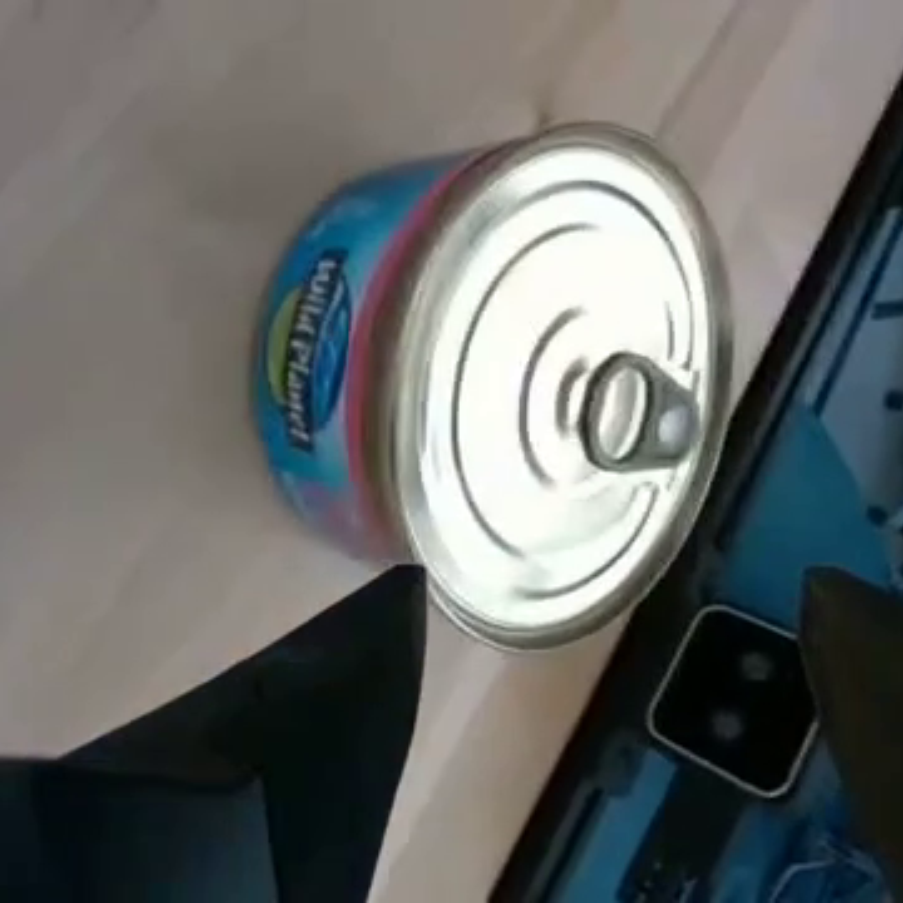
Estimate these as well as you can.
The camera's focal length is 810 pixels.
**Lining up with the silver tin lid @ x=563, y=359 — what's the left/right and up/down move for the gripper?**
3 millimeters to the left and 26 millimeters up.

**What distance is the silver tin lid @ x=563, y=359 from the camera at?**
Roughly 127 millimeters.

